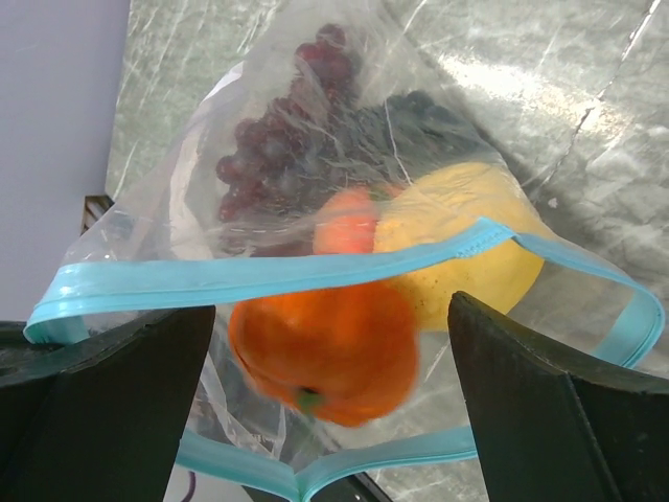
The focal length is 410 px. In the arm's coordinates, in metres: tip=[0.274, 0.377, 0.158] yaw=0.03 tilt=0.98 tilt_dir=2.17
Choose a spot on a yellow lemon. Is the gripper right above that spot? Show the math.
Yellow lemon: at (429, 287)
Spot straight below the gripper: (478, 259)
Error right in the image: about 0.020 m, ignoring height (the point only appears left of the landing spot because of the viewpoint)
Error up in the image: about 0.000 m
Image right, in the arm's axes = (cos(yaw), sin(yaw)) = (cos(0.03), sin(0.03)) = (1.000, 0.030)
Image up, in the arm's axes = (-sin(yaw), cos(yaw)) = (-0.030, 1.000)
Move = error right * image right + error up * image up = 0.020 * (1.000, 0.030) + 0.000 * (-0.030, 1.000) = (0.020, 0.001) m
Target = tip + move = (0.274, 0.377) + (0.020, 0.001) = (0.294, 0.378) m
Length of the move = sqrt(0.020^2 + 0.001^2) = 0.02002 m
Lined up (within 0.02 m)? 0.02002 >= 0.02, so no
